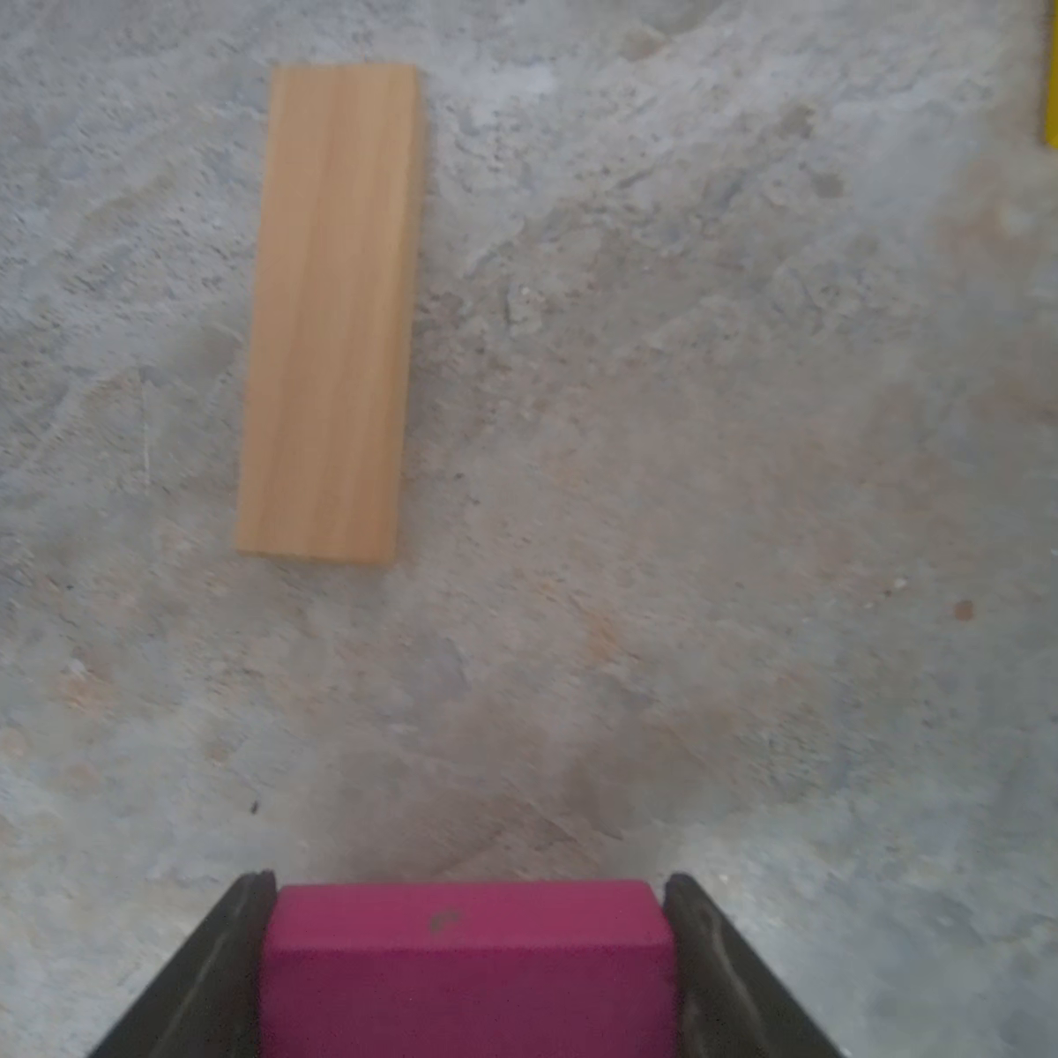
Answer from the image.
Width-wise, the long plain-wood block @ (342, 160) comes in at 31 millimetres.
The direct distance between the long plain-wood block @ (342, 160) and the red block @ (536, 967) works out to 132 millimetres.
Of the red block @ (536, 967) and the long plain-wood block @ (342, 160), the one in front from the camera's view is the red block.
